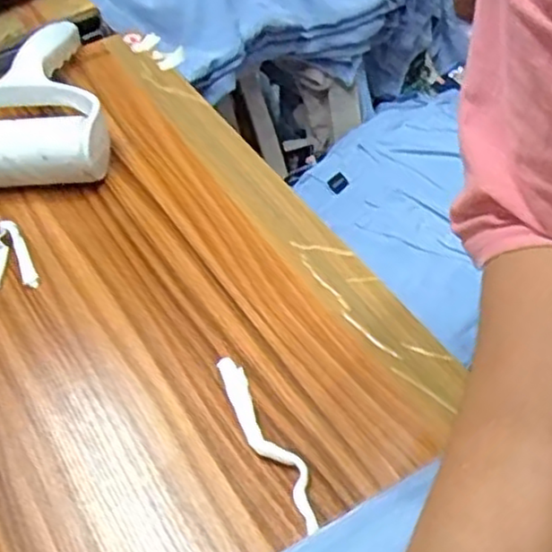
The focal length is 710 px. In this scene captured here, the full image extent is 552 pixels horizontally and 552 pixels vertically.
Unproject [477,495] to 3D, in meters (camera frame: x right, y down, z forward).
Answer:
(0.062, 0.068, 0.212)

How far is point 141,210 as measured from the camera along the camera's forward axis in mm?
470

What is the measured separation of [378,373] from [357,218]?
623 mm

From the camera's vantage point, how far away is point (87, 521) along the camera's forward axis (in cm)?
32.7

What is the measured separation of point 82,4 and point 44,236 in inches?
10.17

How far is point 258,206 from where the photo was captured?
458mm

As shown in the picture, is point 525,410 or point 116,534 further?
point 116,534

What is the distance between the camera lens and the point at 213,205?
1.529ft

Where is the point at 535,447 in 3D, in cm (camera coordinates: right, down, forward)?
(8.4, 5.5, 22.0)

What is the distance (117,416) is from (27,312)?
9.6 centimetres

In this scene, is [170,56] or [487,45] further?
[170,56]

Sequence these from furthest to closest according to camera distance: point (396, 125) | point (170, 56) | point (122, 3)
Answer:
point (396, 125)
point (122, 3)
point (170, 56)

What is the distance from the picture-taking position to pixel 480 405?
0.245 m

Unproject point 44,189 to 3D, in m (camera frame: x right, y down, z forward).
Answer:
(-0.150, -0.055, 0.474)

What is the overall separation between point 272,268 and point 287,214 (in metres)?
0.047

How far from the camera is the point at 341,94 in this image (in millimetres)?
1093

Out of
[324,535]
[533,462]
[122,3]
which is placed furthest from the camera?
[122,3]

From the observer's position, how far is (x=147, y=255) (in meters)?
0.440

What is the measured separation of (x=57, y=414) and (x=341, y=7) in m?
0.800

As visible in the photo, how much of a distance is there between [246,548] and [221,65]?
2.273ft

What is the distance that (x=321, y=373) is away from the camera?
370 millimetres

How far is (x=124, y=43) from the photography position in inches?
23.43

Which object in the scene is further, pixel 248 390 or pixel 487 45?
pixel 248 390
